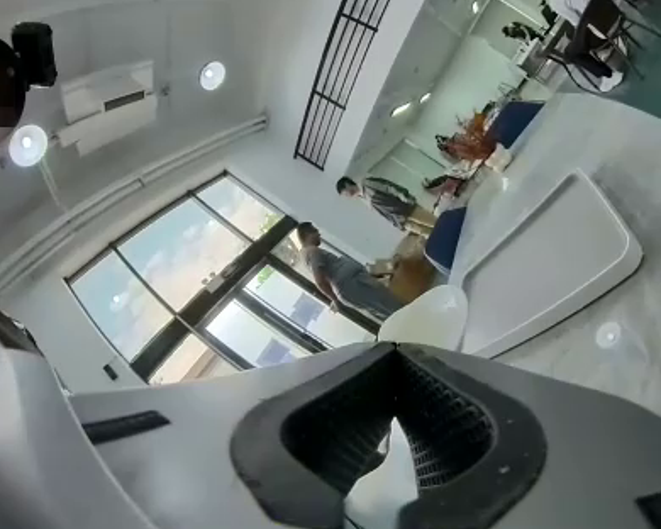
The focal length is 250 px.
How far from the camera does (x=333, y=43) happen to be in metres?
3.359

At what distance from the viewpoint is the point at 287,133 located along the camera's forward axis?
5.113m

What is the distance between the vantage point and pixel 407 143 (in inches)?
223.79

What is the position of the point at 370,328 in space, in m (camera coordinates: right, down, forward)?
(0.593, 0.999, 3.991)

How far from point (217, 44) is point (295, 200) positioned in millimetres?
3105

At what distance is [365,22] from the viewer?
2.891 metres

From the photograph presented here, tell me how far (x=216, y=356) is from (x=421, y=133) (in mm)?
6112

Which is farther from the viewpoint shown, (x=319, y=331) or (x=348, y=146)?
(x=348, y=146)

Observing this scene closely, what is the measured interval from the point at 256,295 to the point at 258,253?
2.353 ft

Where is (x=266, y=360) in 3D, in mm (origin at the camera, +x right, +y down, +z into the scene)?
(-887, 1307, 3574)

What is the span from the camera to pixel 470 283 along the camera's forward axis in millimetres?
568

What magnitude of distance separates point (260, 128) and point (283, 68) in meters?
1.469

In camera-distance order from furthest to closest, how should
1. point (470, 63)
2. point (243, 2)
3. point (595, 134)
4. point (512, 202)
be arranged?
point (470, 63)
point (243, 2)
point (512, 202)
point (595, 134)

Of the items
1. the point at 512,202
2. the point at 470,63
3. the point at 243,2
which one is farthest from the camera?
the point at 470,63

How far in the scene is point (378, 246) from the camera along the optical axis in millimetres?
4699

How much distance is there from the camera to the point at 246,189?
16.078 feet

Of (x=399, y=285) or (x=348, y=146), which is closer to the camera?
(x=399, y=285)

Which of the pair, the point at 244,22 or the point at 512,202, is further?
the point at 244,22

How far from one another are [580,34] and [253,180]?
510.1cm

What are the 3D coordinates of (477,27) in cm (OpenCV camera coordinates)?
(280.4, -489.4, 334.4)

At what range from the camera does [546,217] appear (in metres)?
0.368

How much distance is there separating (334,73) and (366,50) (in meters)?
0.742

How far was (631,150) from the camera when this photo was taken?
19.8cm
